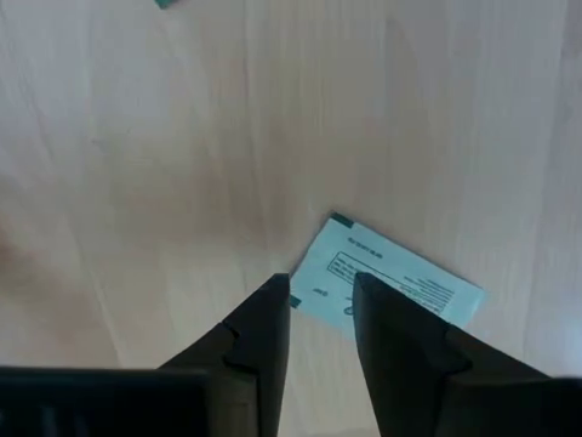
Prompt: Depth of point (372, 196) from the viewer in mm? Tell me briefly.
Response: The range from the camera to point (372, 196) is 117 millimetres.

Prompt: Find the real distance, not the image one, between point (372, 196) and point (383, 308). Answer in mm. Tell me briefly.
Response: From point (372, 196) to point (383, 308) it is 44 millimetres.

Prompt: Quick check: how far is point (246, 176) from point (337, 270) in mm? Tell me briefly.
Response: Straight-line distance, point (246, 176) to point (337, 270): 41 millimetres.

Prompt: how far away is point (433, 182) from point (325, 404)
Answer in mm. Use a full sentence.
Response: Measured point to point, point (325, 404) and point (433, 182) are 87 millimetres apart.

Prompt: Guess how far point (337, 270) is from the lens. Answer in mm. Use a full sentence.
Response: The estimated depth of point (337, 270) from the camera is 125 millimetres.

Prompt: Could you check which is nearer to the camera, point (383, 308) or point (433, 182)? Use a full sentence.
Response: In this photo, of point (383, 308) and point (433, 182), the one closer to the camera is point (383, 308).

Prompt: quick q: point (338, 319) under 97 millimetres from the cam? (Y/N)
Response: N

